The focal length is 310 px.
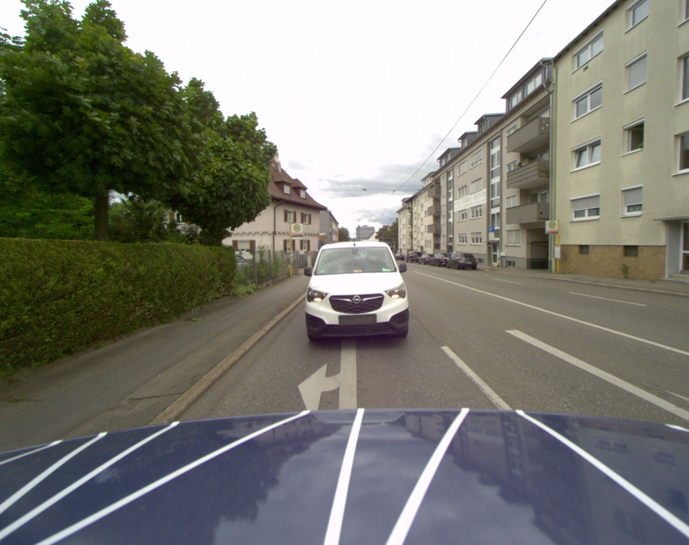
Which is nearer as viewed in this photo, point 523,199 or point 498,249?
point 523,199

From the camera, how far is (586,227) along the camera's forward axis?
16.2 m

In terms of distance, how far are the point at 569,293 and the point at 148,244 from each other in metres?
14.8

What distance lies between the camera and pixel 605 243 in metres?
15.0

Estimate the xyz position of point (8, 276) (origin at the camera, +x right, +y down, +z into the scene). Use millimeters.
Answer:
(-3621, 27, 3577)

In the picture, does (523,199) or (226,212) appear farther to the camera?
(523,199)

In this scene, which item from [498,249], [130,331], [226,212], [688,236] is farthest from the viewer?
[498,249]

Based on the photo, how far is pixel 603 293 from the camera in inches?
435

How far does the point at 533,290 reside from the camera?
11.9 meters

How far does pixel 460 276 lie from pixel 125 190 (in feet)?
57.0

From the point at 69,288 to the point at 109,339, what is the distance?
1.14 meters

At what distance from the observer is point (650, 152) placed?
40.4 ft

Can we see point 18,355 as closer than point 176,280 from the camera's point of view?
Yes

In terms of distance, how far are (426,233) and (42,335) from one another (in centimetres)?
5317

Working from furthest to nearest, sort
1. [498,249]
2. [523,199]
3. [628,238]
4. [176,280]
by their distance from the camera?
[498,249] > [523,199] > [628,238] > [176,280]

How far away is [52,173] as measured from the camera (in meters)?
4.37

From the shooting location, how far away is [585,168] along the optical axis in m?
16.2

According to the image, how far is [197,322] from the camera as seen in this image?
7396 mm

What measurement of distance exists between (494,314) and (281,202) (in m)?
24.7

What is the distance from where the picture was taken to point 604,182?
14807 millimetres

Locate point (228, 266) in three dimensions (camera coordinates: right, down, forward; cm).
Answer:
(-342, -20, 946)

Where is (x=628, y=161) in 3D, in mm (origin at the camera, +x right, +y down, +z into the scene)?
(13296, -5196, 13394)

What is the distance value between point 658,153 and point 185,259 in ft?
59.3
